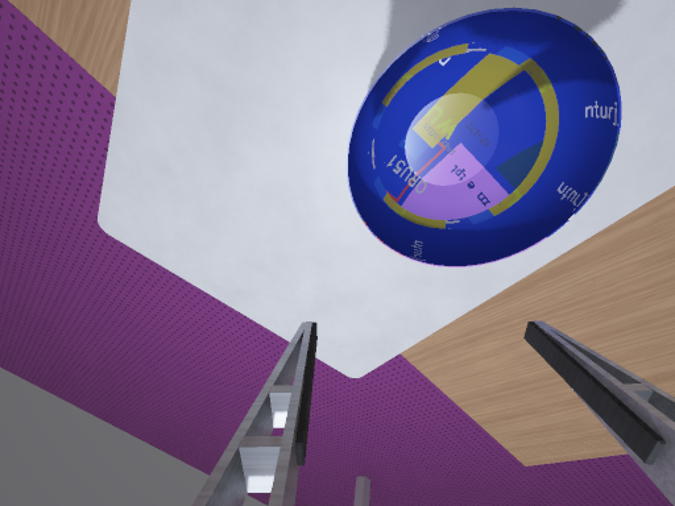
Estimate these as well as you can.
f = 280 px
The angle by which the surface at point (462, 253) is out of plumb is 6 deg.
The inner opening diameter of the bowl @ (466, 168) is 5.6 inches.
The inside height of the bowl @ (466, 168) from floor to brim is 2.6 inches.
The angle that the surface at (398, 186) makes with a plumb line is 49 deg.
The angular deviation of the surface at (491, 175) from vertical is 55 deg.
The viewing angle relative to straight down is 35 deg.
